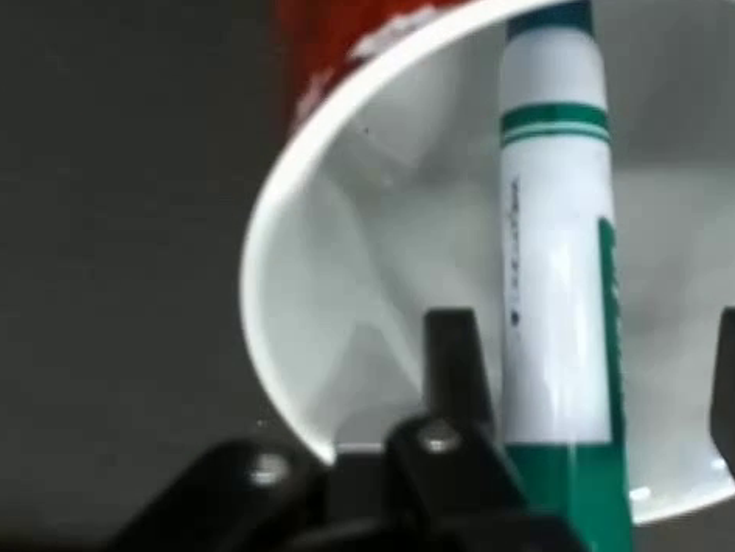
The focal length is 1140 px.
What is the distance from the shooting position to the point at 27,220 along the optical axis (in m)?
0.254

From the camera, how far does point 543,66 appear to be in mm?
181

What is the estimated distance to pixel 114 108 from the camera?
23.8 cm

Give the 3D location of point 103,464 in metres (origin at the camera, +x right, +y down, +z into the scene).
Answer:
(-0.070, 0.050, 0.304)

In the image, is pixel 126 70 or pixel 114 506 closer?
pixel 126 70

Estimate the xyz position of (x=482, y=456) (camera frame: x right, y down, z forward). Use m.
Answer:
(0.012, 0.020, 0.123)

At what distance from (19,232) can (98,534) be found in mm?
104

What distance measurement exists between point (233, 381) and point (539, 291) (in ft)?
0.441

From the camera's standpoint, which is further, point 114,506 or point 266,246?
point 114,506

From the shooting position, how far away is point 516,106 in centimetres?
18.1

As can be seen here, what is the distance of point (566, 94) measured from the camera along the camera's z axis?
0.584 ft

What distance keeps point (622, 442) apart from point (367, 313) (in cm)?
4.6

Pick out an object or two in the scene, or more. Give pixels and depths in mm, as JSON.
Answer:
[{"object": "green marker", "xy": [553, 286], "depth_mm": 169}]

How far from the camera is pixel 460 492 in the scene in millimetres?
115

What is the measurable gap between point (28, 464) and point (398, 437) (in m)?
0.201

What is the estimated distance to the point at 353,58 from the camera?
14.0 cm

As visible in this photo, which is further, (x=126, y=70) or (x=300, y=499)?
(x=126, y=70)

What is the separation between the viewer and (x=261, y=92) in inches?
9.31
